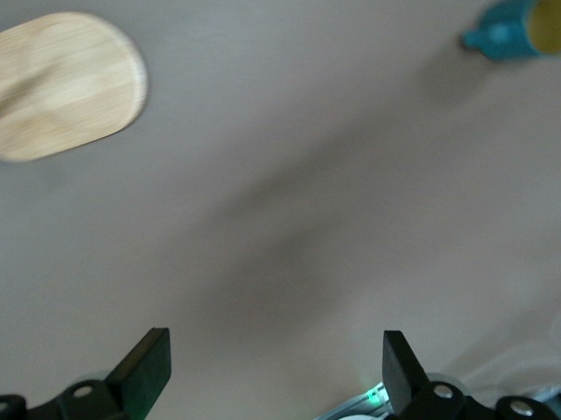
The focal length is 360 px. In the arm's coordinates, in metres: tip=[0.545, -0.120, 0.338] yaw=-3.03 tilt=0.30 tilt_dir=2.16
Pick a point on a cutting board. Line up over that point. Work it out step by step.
Cutting board: pixel (73, 74)
Spot straight below the gripper: (256, 160)
Error right in the picture ≈ -0.202 m
Error up in the picture ≈ 0.113 m
Picture right, in the arm's axes = (cos(yaw), sin(yaw)) = (cos(-3.03), sin(-3.03)) = (-0.994, -0.111)
Picture up, in the arm's axes = (-sin(yaw), cos(yaw)) = (0.111, -0.994)
Move = error right × picture right + error up × picture up = -0.202 × (-0.994, -0.111) + 0.113 × (0.111, -0.994) = (0.213, -0.090) m
New position = tip + move = (0.545, -0.120) + (0.213, -0.090) = (0.758, -0.210) m
Distance to move = √(0.213² + (-0.090)²) = 0.231 m
Lined up already (within 0.02 m)? 0.231 ≥ 0.02, so no
